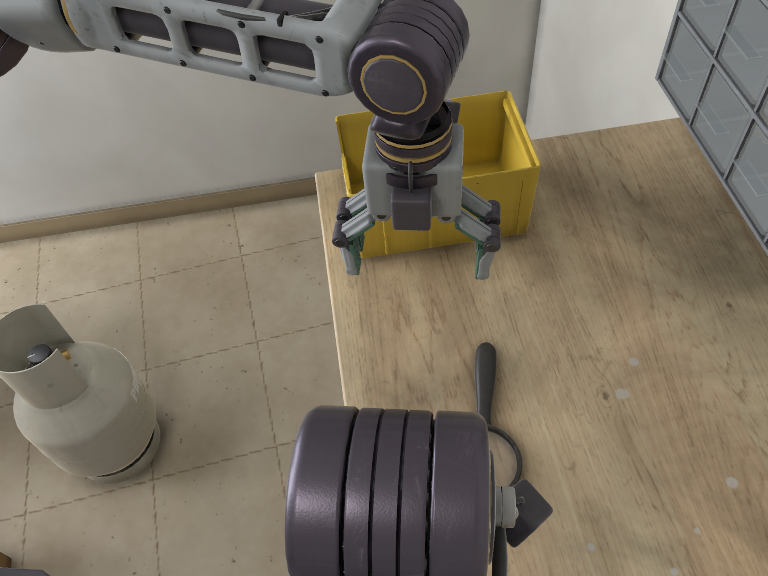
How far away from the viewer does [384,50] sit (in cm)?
45.9

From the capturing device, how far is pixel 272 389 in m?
1.82

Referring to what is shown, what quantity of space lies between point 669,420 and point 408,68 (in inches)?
20.09

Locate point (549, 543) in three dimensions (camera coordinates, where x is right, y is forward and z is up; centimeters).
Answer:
(16.5, 68.8, -25.4)

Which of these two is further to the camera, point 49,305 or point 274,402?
point 49,305

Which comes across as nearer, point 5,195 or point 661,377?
point 661,377

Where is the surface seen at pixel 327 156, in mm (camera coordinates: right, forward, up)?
(-174, 2125, 404)

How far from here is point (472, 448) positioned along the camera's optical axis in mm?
250

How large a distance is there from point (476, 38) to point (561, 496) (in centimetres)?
146.4

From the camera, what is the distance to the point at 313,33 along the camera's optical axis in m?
0.47

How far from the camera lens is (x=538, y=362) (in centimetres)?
81.1

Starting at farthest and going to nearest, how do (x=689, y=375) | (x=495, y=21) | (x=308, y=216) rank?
(x=308, y=216)
(x=495, y=21)
(x=689, y=375)

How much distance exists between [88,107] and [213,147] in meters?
0.35

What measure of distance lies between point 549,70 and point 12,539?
176.7cm

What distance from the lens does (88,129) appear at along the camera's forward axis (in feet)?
6.29

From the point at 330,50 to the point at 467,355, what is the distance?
44.4 centimetres

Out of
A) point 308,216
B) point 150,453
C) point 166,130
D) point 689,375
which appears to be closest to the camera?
point 689,375

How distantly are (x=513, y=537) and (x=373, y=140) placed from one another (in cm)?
33.5

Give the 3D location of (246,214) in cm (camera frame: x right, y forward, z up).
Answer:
(-43.8, 220.1, 23.4)

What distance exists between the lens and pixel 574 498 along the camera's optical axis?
713 mm

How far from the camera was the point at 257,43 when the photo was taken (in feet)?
1.66

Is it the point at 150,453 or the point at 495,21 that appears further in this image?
the point at 495,21

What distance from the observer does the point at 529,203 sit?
0.88 m
